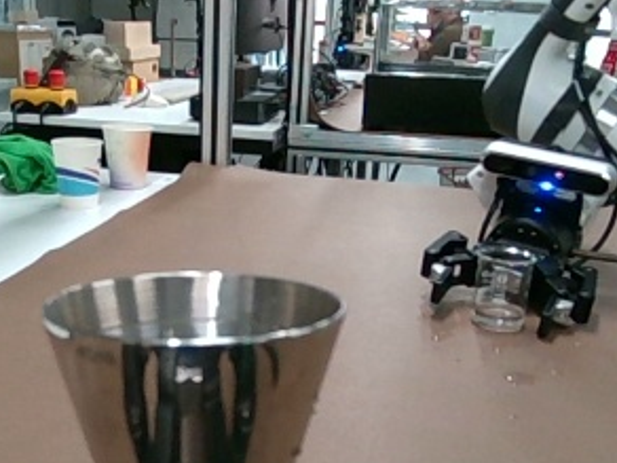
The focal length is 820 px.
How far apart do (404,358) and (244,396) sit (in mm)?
516

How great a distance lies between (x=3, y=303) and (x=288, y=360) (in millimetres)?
627

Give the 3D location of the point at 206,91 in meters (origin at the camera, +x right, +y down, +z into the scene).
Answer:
(-0.162, -0.214, 1.298)

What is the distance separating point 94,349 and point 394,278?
71.5 centimetres

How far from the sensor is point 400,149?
183.0 cm

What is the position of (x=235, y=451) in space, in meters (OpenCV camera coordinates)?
(-0.010, 0.031, 0.114)

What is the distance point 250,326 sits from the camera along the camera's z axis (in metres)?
0.14

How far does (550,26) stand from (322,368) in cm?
76.9

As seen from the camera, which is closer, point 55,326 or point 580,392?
point 55,326

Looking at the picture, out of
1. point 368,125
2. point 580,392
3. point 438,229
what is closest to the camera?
point 580,392

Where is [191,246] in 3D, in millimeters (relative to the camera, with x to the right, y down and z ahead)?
(-128, 17, 888)

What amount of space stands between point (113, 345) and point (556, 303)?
0.62m

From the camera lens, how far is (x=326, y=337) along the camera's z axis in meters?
0.12

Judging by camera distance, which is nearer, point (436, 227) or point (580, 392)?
point (580, 392)

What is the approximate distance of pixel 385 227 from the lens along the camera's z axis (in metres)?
1.02

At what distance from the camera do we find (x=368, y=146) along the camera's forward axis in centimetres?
183.5

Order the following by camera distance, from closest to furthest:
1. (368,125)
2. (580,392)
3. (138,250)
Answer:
(580,392)
(138,250)
(368,125)

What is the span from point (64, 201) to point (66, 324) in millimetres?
993

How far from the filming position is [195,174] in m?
1.28

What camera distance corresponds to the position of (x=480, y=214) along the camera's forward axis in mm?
1114

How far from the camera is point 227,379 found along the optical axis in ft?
0.36

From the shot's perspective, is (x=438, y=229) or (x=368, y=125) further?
(x=368, y=125)

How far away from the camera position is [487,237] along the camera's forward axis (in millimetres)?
742
